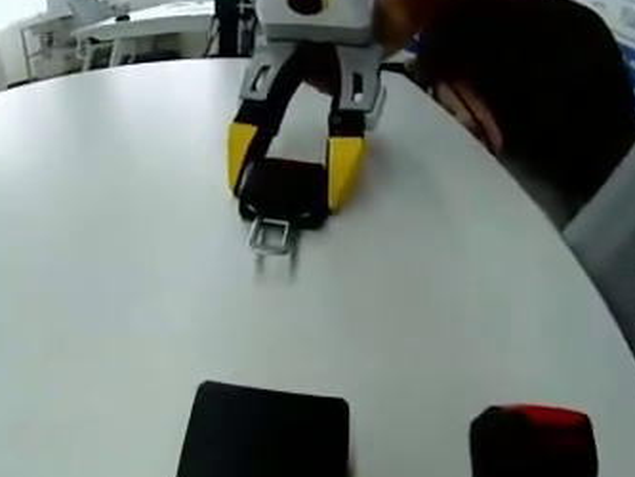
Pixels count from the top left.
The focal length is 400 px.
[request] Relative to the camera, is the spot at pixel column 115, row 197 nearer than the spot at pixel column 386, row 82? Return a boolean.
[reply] True
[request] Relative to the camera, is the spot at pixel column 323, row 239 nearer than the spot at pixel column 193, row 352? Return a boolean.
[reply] False
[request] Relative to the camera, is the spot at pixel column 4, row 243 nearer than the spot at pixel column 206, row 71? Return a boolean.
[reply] True
